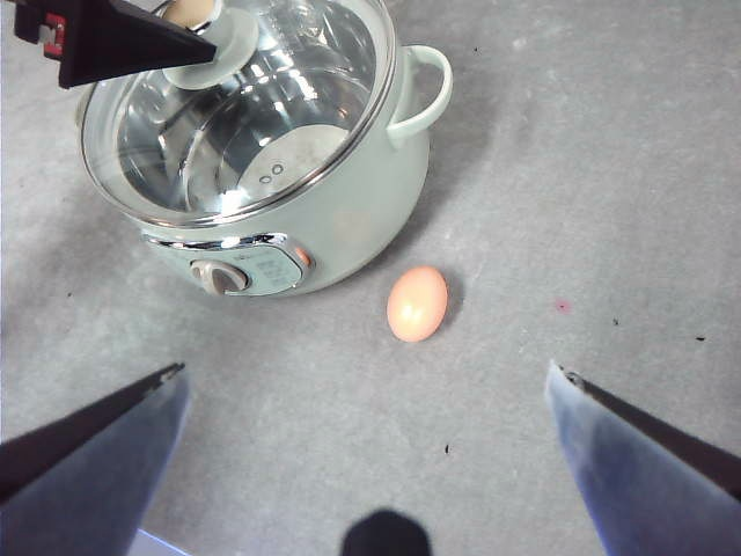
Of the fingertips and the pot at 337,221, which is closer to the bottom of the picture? The fingertips are closer to the bottom edge than the pot at 337,221.
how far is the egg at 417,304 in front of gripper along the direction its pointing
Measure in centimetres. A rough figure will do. Around 22 cm forward.
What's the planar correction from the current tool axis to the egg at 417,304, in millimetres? Aligning the claw with the egg at 417,304 in the gripper's own frame takes 28 mm to the right and 81 mm down.
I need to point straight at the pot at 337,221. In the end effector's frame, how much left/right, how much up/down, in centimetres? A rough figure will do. In gripper coordinates, pointing the fingers straight at the pot at 337,221 calls for a shift of 3 cm to the left and 2 cm down.
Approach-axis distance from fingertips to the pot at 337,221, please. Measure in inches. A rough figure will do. I'd say 9 in.
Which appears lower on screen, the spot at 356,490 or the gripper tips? In the image, the spot at 356,490 appears lower than the gripper tips.
